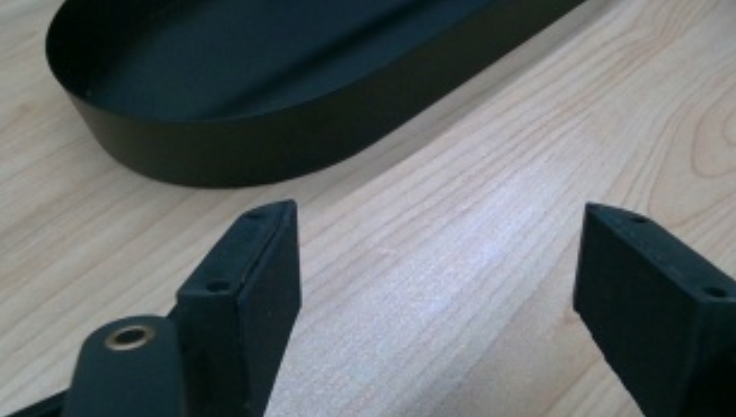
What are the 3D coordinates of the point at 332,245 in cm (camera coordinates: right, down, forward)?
(-1.1, 1.2, 16.4)

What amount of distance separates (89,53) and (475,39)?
0.532ft

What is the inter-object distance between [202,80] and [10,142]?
0.260 ft

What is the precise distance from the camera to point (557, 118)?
0.633 feet

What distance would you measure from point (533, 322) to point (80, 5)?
0.707 feet

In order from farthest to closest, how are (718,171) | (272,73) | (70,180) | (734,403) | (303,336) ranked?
1. (272,73)
2. (70,180)
3. (718,171)
4. (303,336)
5. (734,403)

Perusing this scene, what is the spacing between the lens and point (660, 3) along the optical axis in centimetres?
23.7

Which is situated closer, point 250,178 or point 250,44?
point 250,178

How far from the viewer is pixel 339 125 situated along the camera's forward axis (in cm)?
17.7

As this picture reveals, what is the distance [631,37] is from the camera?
222 millimetres

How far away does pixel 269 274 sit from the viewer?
82 mm

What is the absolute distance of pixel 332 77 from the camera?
0.714ft

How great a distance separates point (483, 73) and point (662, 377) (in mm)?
163

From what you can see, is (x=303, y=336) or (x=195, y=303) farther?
(x=303, y=336)

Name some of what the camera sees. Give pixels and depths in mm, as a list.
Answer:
- tray [228, 144]: 169 mm

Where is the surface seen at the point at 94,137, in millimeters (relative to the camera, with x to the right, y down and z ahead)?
(-103, -27, 200)

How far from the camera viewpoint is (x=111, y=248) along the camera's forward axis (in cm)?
17.2

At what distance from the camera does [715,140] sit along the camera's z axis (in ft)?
0.58
